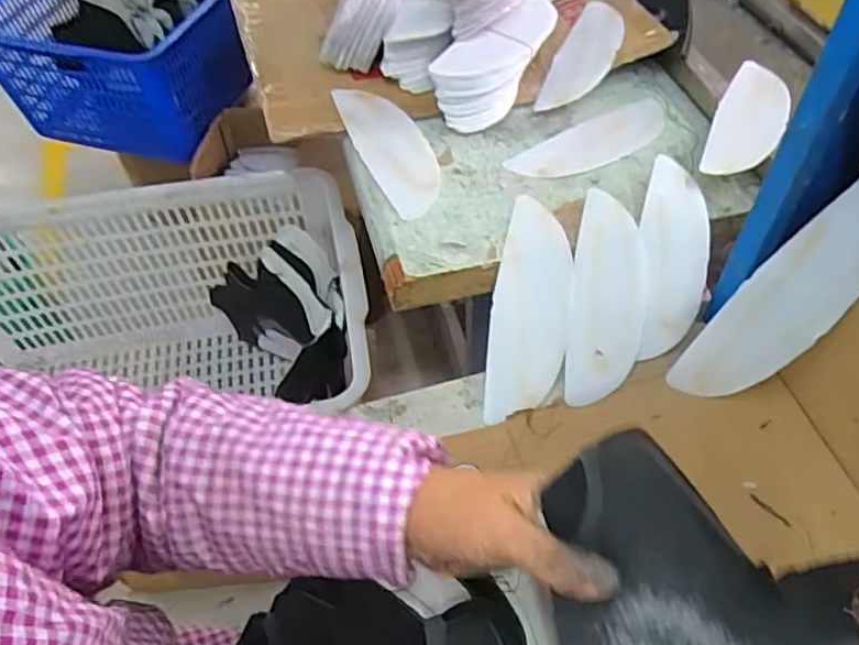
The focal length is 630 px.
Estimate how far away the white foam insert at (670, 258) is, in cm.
61.7
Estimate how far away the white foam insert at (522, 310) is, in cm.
57.4
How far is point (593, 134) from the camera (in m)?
0.685
